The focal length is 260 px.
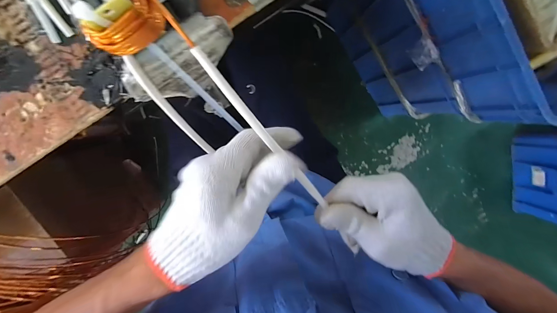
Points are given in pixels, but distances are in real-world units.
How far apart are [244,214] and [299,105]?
117.3cm

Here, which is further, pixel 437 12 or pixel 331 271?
pixel 437 12

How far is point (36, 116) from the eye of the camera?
0.341 metres

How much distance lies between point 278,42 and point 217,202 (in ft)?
3.968

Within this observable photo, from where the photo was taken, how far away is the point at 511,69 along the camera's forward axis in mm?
518

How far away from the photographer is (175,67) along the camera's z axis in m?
0.232

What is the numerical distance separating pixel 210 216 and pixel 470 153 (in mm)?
1539

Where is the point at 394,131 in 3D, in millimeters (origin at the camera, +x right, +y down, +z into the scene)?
(559, -119, 1238)

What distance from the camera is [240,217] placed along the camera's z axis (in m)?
0.194

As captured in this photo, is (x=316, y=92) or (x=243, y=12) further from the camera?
(x=316, y=92)

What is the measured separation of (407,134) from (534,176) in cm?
72.2

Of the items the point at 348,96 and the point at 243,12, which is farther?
the point at 348,96

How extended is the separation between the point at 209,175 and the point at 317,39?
1.137 meters

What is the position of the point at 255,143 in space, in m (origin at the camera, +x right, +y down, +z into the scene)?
(-0.019, -0.011, 0.214)

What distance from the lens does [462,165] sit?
4.394ft

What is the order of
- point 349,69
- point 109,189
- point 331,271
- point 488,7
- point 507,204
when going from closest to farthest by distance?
point 331,271 → point 488,7 → point 109,189 → point 349,69 → point 507,204

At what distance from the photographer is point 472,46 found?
0.577 metres

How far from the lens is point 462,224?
1442 millimetres

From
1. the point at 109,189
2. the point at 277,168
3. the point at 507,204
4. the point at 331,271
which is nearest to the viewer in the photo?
the point at 277,168

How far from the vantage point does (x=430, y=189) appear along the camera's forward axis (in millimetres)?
1402

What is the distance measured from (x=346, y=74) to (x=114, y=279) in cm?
117.0

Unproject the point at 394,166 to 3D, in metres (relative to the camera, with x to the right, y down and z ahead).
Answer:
(0.569, 0.048, 1.265)

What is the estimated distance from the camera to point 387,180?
0.240 metres
